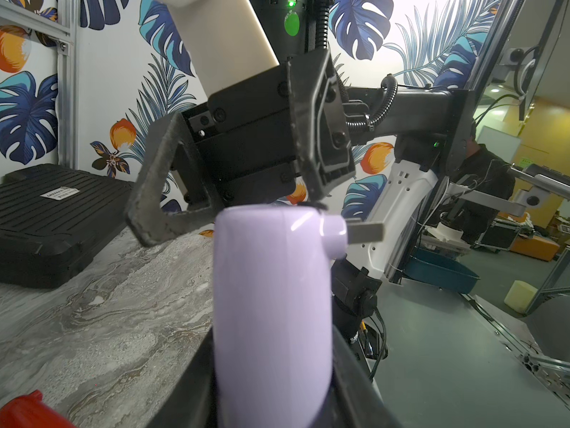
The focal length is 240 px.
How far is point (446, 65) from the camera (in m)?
0.593
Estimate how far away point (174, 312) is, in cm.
42.6
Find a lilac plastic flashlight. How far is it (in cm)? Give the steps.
Pixel: (276, 245)
Endpoints: (213, 317), (331, 319)
Size in the image = √((331 − 213)² + (319 − 317)²) = 118 px
Actual size ≈ 3.4 cm
Distance from the camera = focal length × actual size ÷ size in the image = 240 × 3.4 ÷ 118 = 6.9 cm
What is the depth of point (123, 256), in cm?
51.5
